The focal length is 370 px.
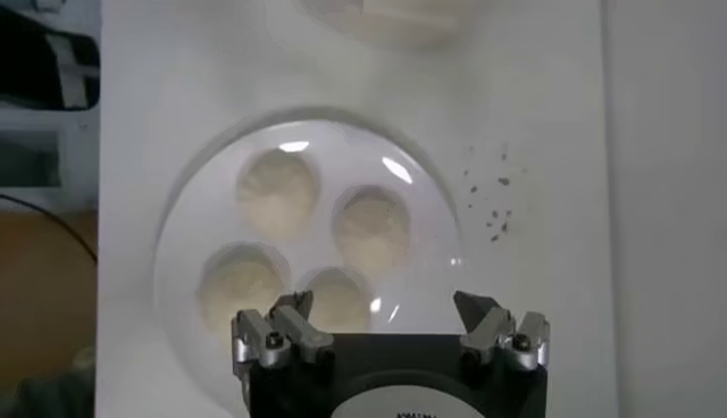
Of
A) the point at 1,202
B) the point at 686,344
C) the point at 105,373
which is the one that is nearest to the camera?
the point at 105,373

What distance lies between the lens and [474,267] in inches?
16.77

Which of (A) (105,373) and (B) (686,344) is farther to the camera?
(B) (686,344)

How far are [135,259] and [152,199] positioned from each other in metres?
0.062

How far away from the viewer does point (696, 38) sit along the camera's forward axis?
1.324 feet

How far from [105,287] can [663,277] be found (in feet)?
2.014

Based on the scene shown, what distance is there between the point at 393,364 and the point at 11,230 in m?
1.291

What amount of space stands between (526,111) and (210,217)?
1.235 feet

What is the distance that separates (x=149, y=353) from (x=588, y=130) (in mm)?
557

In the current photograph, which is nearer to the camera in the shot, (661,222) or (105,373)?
(105,373)

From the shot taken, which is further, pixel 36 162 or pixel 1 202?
pixel 1 202

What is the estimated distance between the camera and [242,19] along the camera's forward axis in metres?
0.390

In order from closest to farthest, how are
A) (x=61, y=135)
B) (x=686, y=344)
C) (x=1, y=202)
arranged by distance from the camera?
(x=686, y=344) → (x=61, y=135) → (x=1, y=202)

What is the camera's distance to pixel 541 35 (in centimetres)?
45.2

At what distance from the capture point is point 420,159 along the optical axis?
0.405 m

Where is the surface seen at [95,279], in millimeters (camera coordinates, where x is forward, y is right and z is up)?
(1033, -762, -194)

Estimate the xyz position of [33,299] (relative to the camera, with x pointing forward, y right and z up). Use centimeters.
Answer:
(100.6, -91.2, -24.1)

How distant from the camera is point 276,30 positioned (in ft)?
1.300

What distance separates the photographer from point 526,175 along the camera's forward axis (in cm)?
44.4

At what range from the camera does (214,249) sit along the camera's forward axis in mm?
369

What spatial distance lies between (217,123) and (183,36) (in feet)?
0.312

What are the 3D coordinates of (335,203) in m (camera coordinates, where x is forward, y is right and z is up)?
(0.398, -0.034, 0.007)

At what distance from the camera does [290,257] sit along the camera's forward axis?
0.389 metres
